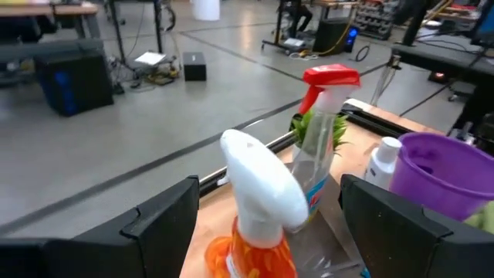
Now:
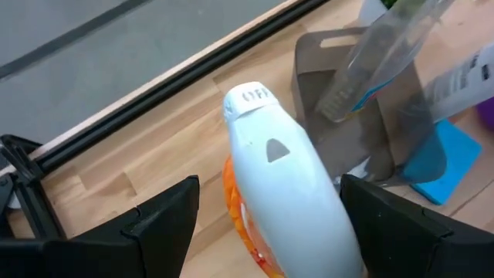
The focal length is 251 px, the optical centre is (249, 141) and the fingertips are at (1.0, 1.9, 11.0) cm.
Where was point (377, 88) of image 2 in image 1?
[316, 189]
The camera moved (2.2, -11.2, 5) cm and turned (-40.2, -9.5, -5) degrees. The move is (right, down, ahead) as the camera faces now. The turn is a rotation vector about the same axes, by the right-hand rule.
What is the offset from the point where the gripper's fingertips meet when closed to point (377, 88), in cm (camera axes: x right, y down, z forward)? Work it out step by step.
In image 1: (316, 189)
Lens distortion: small
Without the rotation = (316, 189) rotated by (40.2, 9.5, 5) degrees = (380, 6)
Parallax in y = 6 - 88 = -82 px
Pixels from centre = 6 - 141 = -135 px
Depth = (focal length * move down - pixels from centre * move ahead) / parallax = (251 * (-11.2) - (-135) * 5) / (-82) = (-2811.2 - (-675)) / (-82) = -2136.2 / (-82) = 26.1 cm
Right of the camera: about 13.5 cm
Down from the camera: about -5.6 cm
Offset = (right, down, depth) - fingertips = (13.5, -5.6, 26.1) - (1.0, 1.9, 11.0) = (12.5, -7.5, 15.1) cm
Is that point where the fingertips would close? no
